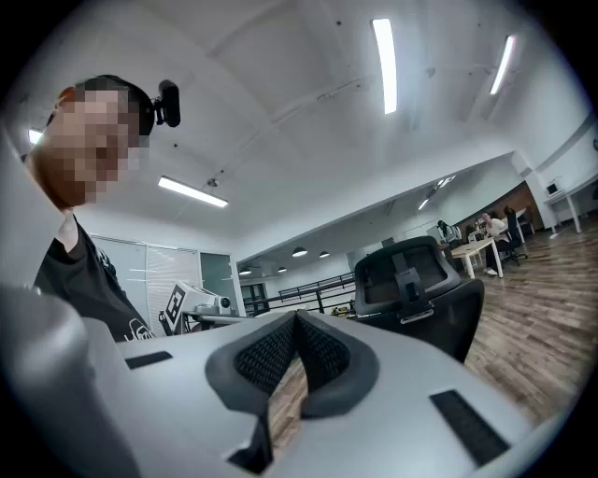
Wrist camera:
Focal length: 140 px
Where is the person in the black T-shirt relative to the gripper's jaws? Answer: To the left of them
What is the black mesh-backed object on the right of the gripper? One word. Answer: Chair
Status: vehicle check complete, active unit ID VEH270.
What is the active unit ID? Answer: The active unit ID is VEH270.
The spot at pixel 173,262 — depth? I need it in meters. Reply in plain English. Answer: Around 2.31 m.
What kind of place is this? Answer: An indoor open-plan office
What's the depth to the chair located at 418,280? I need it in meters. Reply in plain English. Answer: About 0.28 m.
